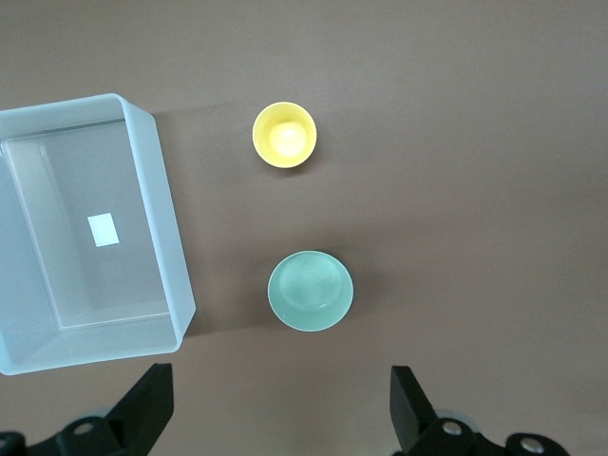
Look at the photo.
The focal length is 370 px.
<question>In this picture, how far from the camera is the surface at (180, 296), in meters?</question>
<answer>I'd say 0.500 m.</answer>
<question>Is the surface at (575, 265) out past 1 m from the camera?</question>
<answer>no</answer>
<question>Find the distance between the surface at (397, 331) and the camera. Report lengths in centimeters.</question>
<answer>Maybe 57.5 cm.</answer>
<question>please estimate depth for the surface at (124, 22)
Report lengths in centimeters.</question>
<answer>I'd estimate 48.8 cm.</answer>
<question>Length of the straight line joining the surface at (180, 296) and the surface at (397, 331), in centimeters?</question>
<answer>The distance is about 33.0 cm.</answer>
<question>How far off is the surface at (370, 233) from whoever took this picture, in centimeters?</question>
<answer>It's roughly 54.4 cm from the lens.</answer>
